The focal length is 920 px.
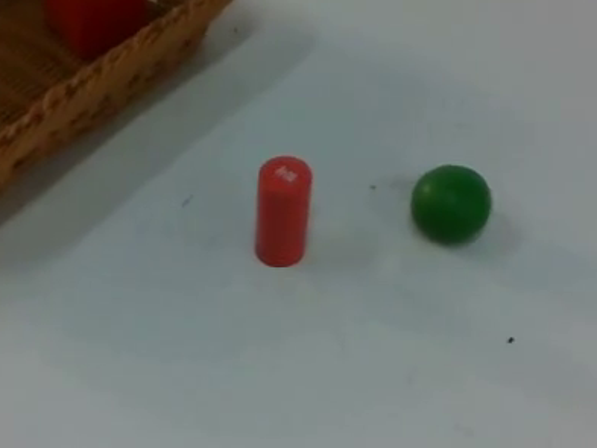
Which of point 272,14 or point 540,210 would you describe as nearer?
point 540,210

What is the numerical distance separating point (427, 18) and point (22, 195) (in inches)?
13.03

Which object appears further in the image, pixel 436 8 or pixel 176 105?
pixel 436 8

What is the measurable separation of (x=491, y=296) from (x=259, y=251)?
5.17 inches

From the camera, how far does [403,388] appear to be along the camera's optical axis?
0.474 metres

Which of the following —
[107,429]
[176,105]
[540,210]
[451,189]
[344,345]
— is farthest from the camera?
[176,105]

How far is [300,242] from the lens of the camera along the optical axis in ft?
1.704

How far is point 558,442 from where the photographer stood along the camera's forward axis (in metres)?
0.456

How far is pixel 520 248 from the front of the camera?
548 millimetres

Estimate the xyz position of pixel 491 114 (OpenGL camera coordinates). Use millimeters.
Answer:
(127, 72, -634)

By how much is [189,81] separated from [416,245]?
0.209 metres

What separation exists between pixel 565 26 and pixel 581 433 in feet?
1.160

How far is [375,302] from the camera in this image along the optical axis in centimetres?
51.4

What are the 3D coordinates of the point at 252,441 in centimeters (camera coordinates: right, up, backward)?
(-2.2, -10.6, -44.6)

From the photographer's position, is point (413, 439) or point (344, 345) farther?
point (344, 345)

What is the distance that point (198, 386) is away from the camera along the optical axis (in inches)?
18.40

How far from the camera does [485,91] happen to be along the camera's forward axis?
25.63 inches

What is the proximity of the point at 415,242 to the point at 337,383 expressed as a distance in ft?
0.371

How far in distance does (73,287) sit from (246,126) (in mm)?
171

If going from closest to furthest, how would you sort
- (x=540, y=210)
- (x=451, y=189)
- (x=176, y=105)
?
(x=451, y=189), (x=540, y=210), (x=176, y=105)

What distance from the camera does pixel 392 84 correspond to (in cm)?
65.4

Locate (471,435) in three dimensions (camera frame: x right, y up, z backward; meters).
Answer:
(0.085, -0.104, -0.456)

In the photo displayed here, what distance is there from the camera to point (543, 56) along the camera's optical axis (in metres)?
0.682
